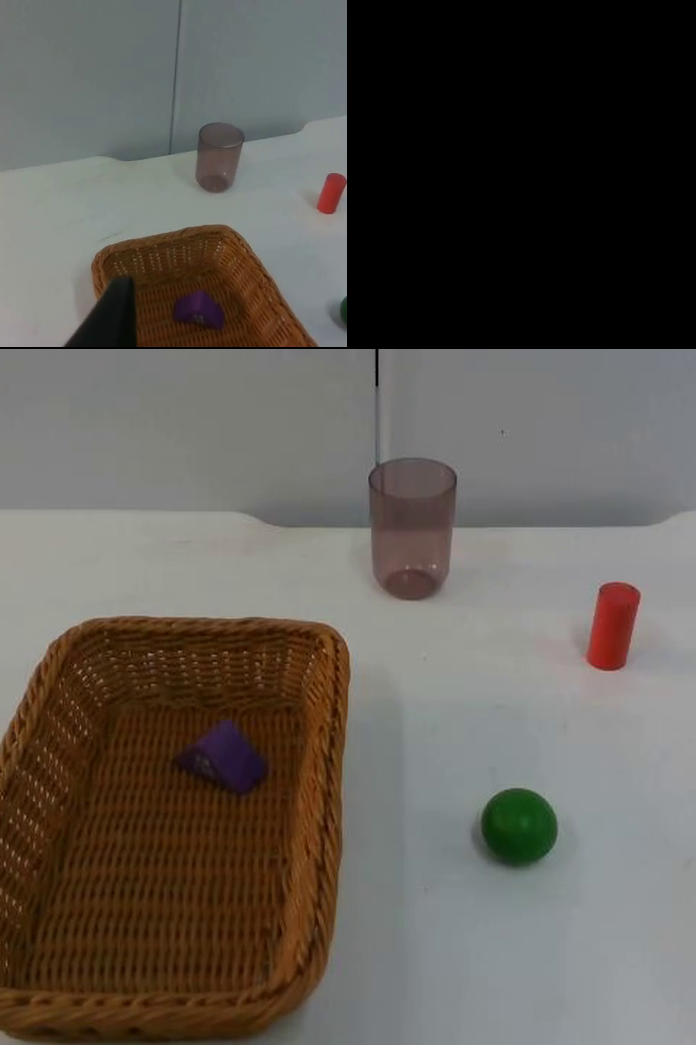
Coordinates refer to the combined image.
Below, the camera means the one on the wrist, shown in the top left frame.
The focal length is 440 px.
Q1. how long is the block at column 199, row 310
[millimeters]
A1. About 61 mm

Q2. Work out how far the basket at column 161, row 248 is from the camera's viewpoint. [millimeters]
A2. About 571 mm

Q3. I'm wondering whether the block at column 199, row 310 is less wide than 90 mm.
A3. Yes

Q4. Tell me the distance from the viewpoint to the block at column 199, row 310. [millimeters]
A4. About 522 mm

